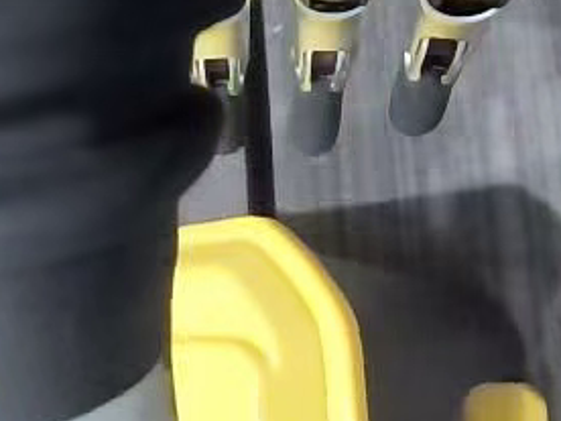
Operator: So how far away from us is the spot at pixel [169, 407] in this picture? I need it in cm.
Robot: Around 6.4 cm.
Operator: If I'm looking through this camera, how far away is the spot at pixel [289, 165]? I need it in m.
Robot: Around 0.782 m.
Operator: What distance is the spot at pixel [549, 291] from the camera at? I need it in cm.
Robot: Around 58.4 cm.
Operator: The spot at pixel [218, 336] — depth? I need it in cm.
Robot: Around 27.8 cm.
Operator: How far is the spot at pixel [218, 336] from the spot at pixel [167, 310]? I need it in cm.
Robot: Around 22.2 cm.
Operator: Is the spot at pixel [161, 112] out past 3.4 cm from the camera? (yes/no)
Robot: Yes.
